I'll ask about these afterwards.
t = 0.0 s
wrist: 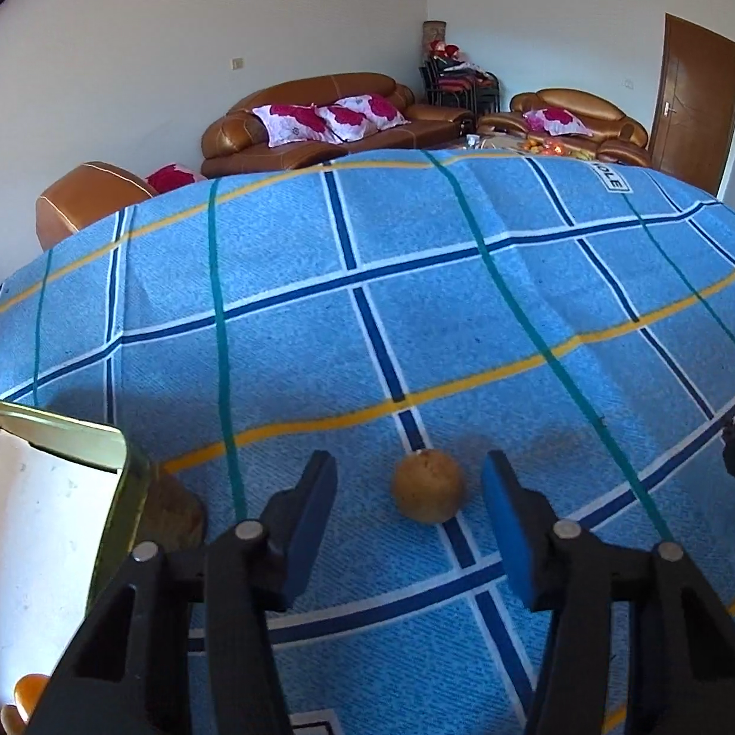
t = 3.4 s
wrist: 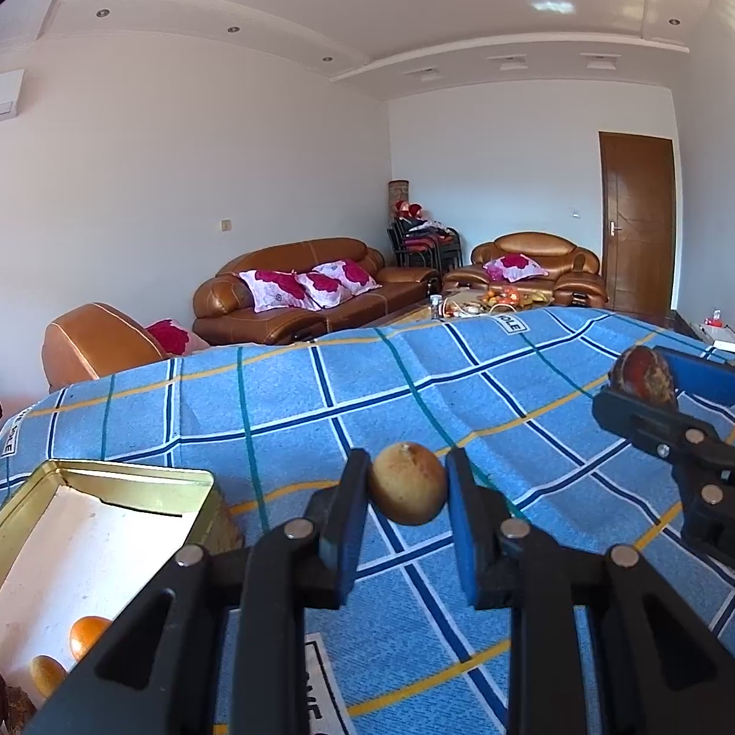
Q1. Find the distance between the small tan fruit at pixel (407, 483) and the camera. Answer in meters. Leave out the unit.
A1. 0.100

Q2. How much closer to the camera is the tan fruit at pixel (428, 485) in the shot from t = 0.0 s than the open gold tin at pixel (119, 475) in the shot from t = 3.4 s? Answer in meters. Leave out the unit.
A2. 0.078

